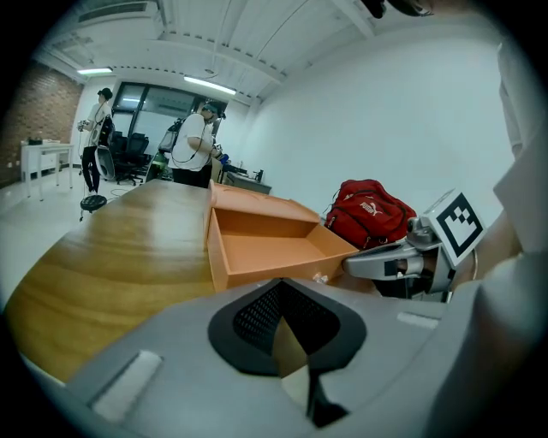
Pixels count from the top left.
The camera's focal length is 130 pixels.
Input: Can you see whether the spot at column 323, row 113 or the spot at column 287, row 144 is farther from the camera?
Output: the spot at column 287, row 144
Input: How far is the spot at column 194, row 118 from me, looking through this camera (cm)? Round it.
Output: approximately 91 cm
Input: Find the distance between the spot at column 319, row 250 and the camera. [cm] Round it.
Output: approximately 29 cm
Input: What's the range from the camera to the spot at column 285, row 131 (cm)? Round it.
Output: approximately 154 cm
